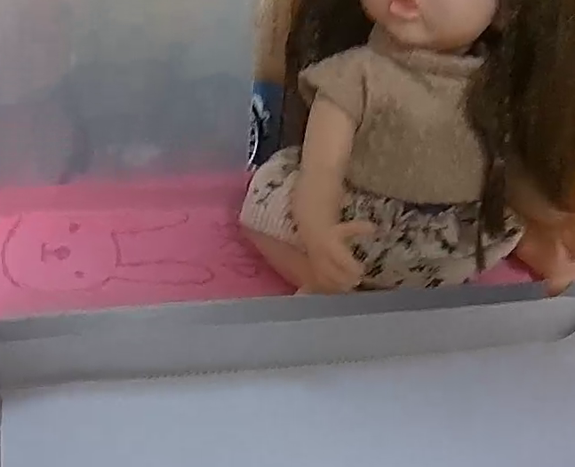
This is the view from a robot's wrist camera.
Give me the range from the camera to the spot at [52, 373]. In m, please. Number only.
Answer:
0.236
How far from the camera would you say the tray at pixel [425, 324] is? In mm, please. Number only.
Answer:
285
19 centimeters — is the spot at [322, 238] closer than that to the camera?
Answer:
No
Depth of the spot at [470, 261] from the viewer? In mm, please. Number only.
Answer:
353
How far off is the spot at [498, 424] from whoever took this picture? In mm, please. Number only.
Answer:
260
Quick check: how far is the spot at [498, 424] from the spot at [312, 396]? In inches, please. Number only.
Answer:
3.2
